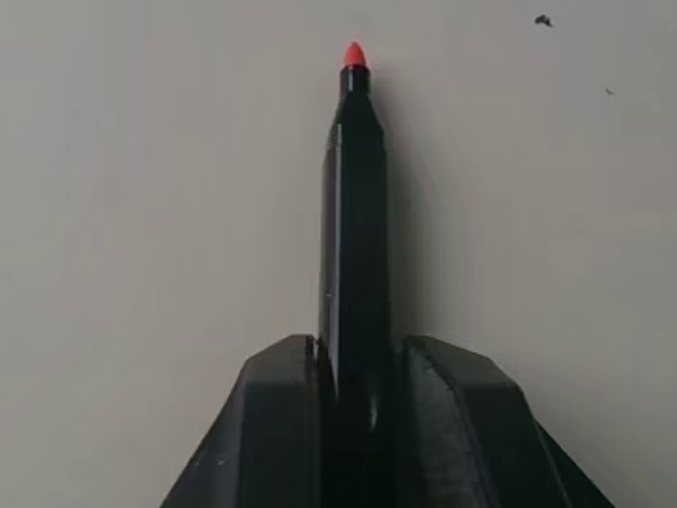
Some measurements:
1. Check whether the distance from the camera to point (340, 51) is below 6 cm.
no
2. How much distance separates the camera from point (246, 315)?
10.4 cm
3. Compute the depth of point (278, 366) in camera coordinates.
8.5 cm
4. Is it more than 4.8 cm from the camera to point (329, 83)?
yes
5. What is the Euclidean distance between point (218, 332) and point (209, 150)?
2.9 cm
